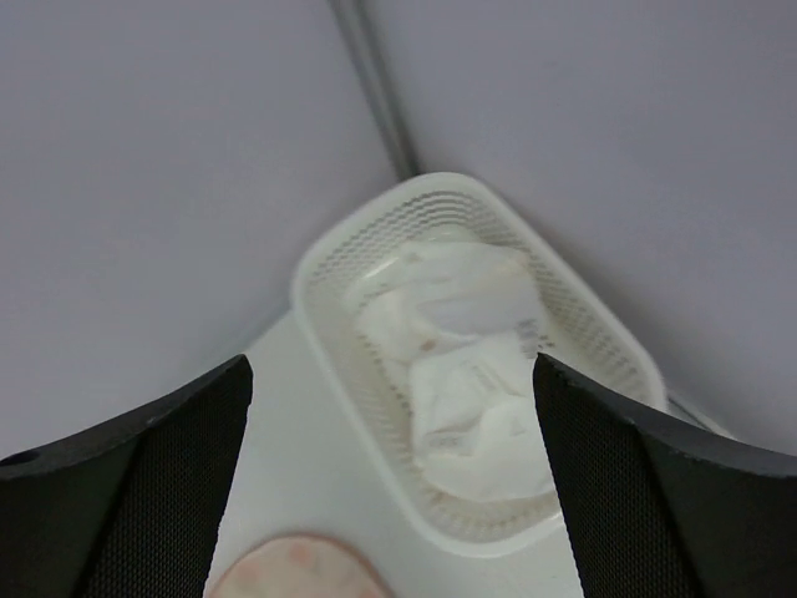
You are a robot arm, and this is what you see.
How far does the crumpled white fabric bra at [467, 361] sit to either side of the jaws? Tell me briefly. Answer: Roughly 6.9cm to the right.
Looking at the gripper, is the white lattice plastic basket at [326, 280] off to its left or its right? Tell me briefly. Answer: Confirmed: left.
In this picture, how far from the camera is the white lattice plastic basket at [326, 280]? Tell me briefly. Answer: Roughly 53.7cm from the viewpoint.
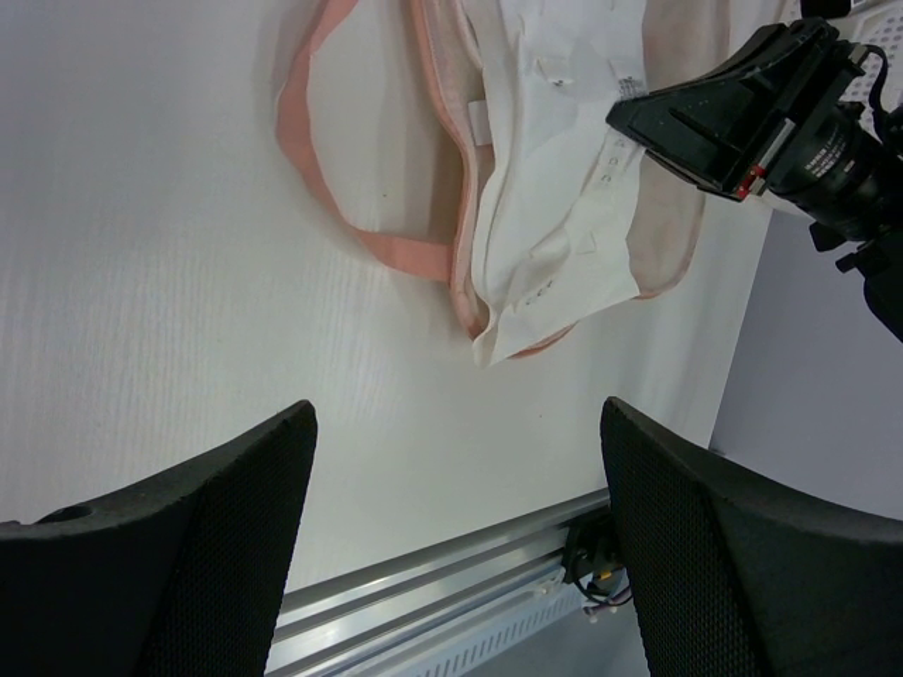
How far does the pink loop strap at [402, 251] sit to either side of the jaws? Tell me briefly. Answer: Roughly 2.9cm to the left.
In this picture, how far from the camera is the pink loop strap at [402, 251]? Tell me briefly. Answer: Roughly 30.3cm from the viewpoint.
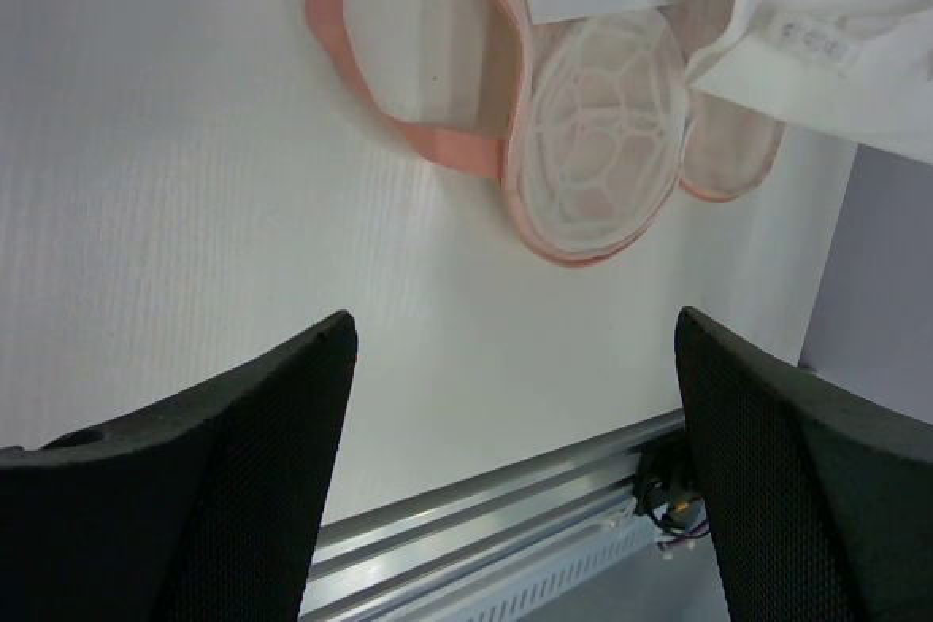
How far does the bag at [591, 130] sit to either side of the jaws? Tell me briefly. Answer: Roughly 4.8cm to the right.
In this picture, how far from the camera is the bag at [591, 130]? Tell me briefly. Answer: Roughly 38.2cm from the viewpoint.
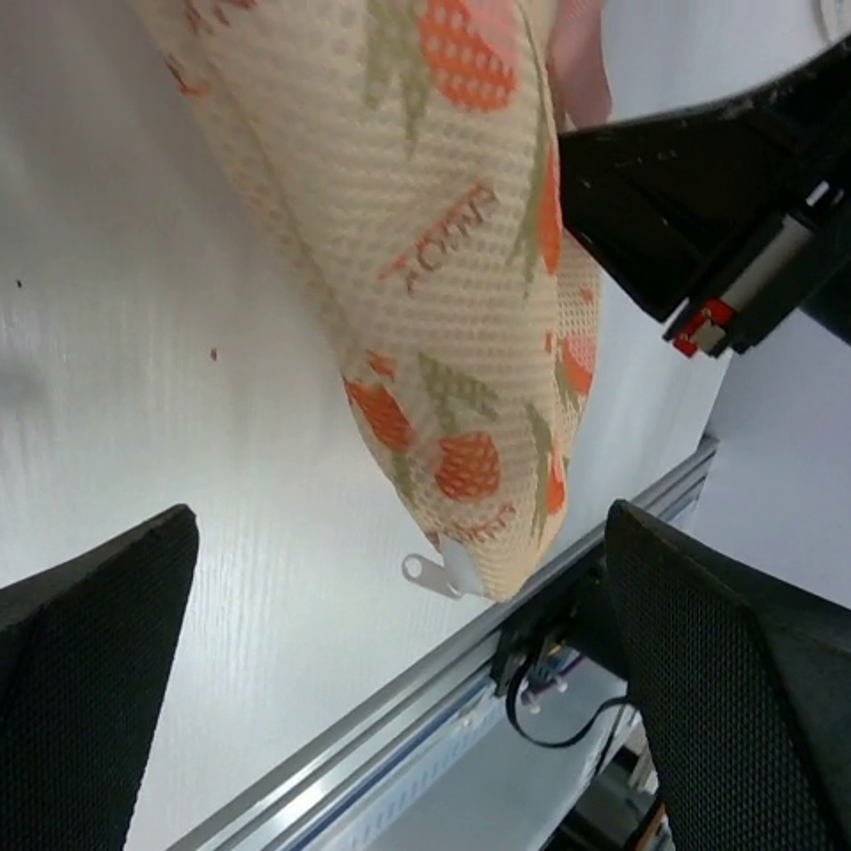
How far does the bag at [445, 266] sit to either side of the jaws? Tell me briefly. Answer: Roughly 1.0cm to the right.
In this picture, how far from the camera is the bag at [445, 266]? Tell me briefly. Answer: Roughly 12.5cm from the viewpoint.
